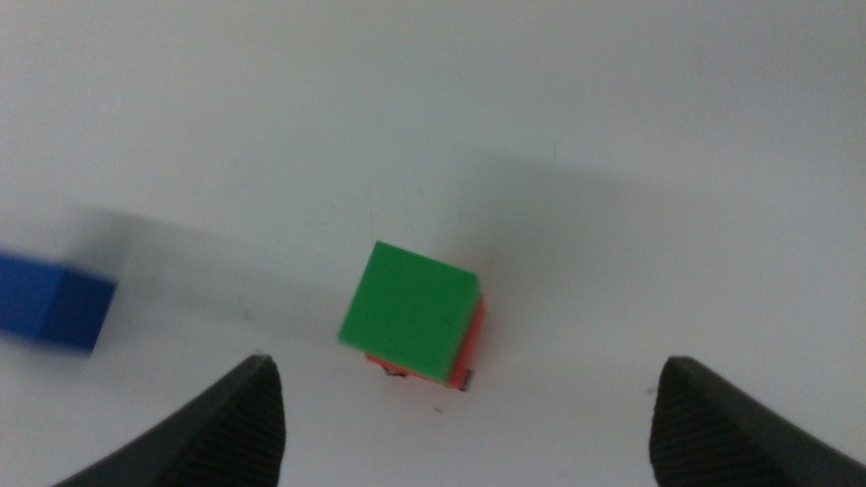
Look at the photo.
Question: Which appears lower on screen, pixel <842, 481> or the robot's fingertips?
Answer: Pixel <842, 481>.

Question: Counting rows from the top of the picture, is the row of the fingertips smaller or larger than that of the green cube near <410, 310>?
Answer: Larger.

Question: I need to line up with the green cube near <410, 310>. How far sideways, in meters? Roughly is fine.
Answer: Left 0.02 m.

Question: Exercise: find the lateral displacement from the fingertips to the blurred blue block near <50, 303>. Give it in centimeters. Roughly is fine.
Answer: Left 23 cm.

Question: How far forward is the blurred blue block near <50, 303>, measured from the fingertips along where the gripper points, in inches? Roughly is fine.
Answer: 9 in.

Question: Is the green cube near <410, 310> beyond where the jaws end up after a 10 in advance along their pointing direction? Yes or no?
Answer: No.

